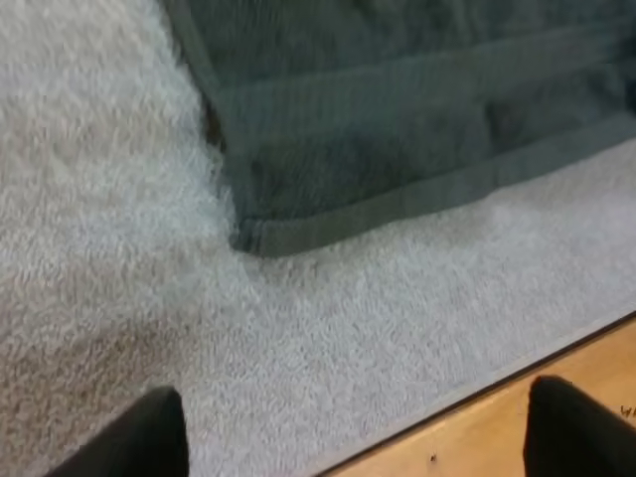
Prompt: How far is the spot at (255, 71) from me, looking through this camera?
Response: About 23.2cm from the camera.

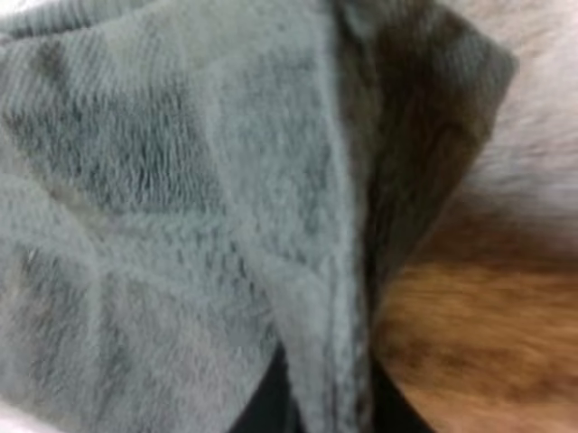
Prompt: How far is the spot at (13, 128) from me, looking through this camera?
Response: About 16.8cm from the camera.

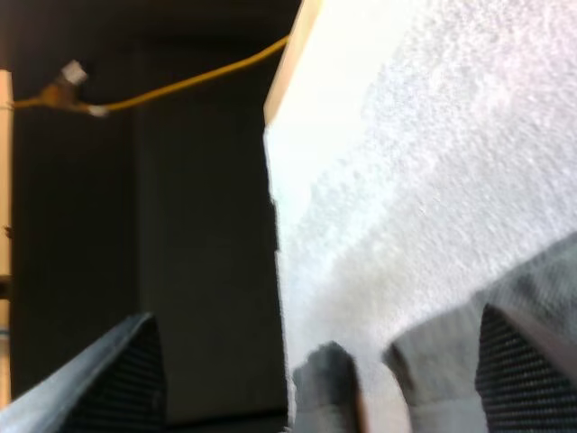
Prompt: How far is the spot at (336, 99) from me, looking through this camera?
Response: About 48.9cm from the camera.

